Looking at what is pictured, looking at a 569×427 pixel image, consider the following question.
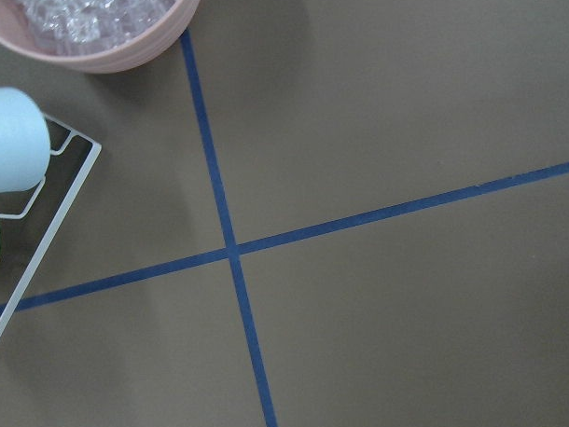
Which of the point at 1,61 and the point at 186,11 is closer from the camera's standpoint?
the point at 186,11

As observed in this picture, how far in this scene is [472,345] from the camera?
388 mm

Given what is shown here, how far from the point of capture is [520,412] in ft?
1.25

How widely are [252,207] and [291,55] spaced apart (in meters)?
0.15

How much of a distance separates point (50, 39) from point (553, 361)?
0.52 m

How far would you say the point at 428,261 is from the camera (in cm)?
39.5

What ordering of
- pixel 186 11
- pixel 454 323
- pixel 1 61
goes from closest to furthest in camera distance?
pixel 186 11, pixel 454 323, pixel 1 61

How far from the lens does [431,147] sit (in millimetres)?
403

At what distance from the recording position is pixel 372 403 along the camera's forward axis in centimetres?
38.7

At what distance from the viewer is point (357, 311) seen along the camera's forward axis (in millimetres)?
393

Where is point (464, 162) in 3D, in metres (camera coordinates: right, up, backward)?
(0.166, 0.047, -0.401)

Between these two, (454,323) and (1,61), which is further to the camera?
(1,61)

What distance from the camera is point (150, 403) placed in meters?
0.39

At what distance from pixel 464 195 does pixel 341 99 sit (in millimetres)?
144

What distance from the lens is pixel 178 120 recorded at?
1.351ft

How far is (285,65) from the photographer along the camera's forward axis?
0.41 meters

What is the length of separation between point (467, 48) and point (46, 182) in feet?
1.36

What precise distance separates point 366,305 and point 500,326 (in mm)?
122

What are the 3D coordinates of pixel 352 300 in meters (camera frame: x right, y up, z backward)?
(0.062, -0.080, -0.394)

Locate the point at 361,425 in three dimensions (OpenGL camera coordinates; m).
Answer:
(0.069, -0.190, -0.385)

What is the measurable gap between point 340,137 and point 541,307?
239 mm

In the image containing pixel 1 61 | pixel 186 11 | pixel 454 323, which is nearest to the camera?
pixel 186 11

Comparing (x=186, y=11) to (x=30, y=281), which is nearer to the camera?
(x=186, y=11)
